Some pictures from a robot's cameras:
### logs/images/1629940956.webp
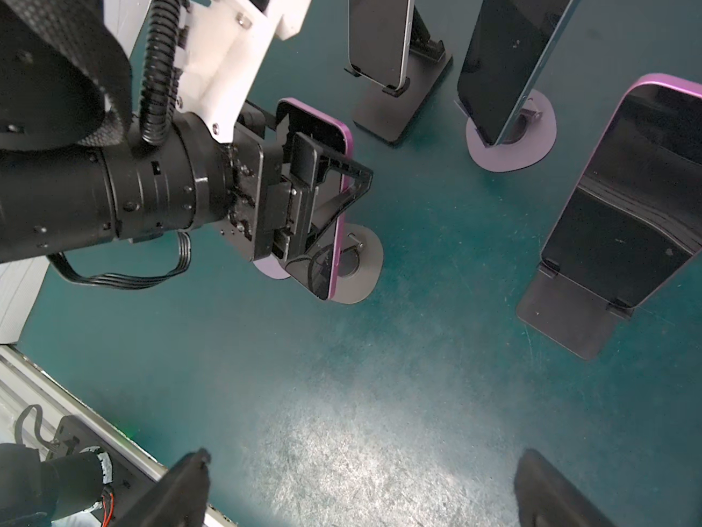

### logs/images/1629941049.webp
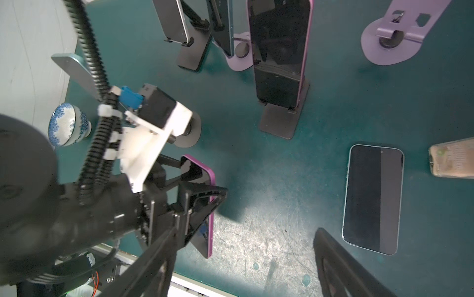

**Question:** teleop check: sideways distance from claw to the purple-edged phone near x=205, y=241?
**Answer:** 5.8 cm to the left or so.

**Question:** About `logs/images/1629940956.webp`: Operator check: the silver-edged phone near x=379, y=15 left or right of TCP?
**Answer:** The answer is right.

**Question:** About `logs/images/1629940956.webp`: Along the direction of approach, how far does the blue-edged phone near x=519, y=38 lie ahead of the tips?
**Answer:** 22.2 cm.

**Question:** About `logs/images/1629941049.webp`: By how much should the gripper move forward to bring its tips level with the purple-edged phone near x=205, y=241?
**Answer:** The purple-edged phone near x=205, y=241 is 10.1 cm ahead.

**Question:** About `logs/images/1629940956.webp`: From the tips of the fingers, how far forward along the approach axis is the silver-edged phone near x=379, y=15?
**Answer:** Something like 32.0 cm.

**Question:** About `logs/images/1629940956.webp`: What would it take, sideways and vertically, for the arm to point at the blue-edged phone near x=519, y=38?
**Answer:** Shift it 11.1 cm to the right and 10.6 cm up.

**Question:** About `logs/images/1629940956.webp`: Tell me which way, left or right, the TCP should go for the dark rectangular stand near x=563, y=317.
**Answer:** It's right for the dark rectangular stand near x=563, y=317.

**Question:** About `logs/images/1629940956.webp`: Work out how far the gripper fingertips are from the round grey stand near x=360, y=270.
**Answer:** About 30.3 cm.

